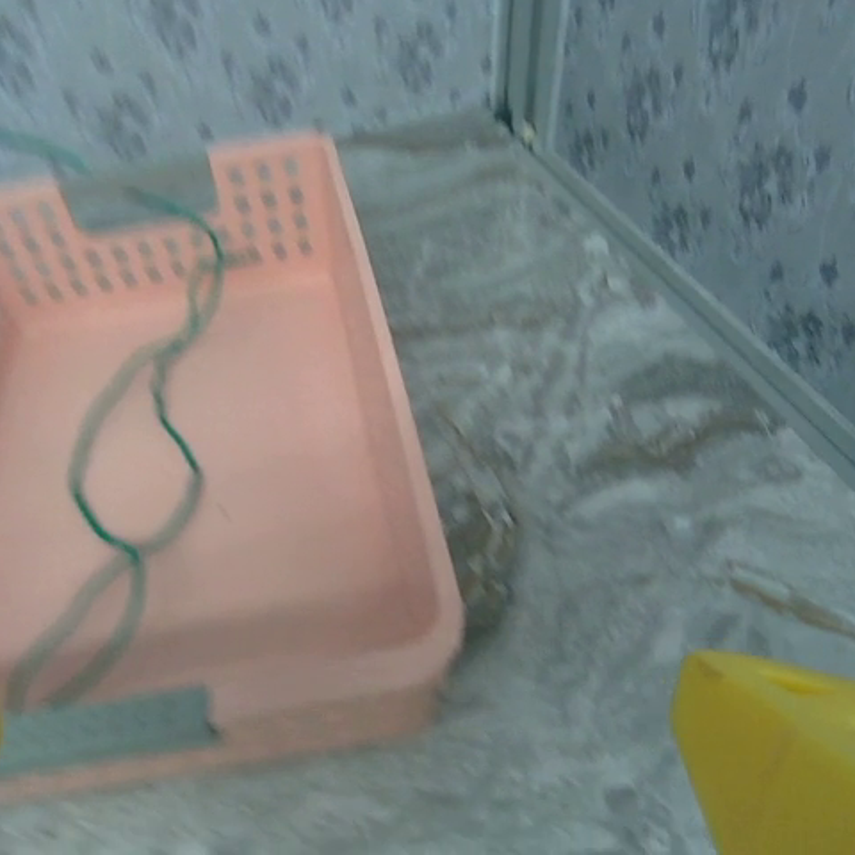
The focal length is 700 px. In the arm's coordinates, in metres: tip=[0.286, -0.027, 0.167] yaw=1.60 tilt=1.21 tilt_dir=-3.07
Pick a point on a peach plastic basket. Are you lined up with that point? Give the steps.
Peach plastic basket: pixel (301, 622)
Going straight down, the gripper lands: below the image
Offset right in the image ~ -0.031 m
Offset up in the image ~ 0.093 m
Image right, in the arm's axes = (cos(yaw), sin(yaw)) = (cos(1.60), sin(1.60)) = (-0.029, 1.000)
Image up, in the arm's axes = (-sin(yaw), cos(yaw)) = (-1.000, -0.029)
Move = offset right * image right + offset up * image up = -0.031 * (-0.029, 1.000) + 0.093 * (-1.000, -0.029) = (-0.092, -0.034) m
Target = tip + move = (0.286, -0.027) + (-0.092, -0.034) = (0.194, -0.061) m
Distance to move = sqrt((-0.092)**2 + (-0.034)**2) = 0.098 m
Lined up (within 0.02 m)? 0.098 >= 0.02, so no
